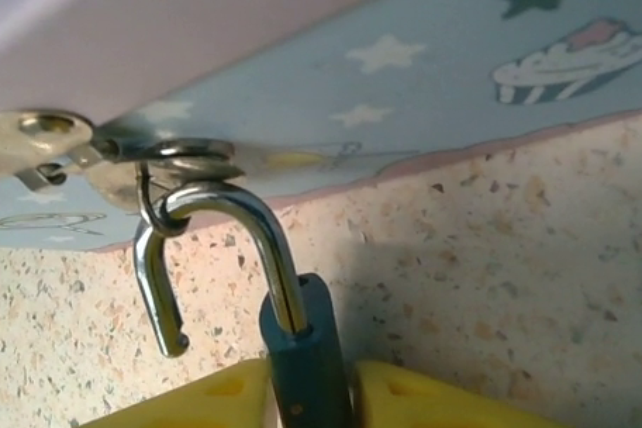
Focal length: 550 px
Does reaching the pale blue cartoon tin near 487,23 mean moving the hand left or right?
right

Compute the lateral displacement of the padlock near 309,403 from the center of the fingertips. (in centimetres)
left by 0.1 centimetres

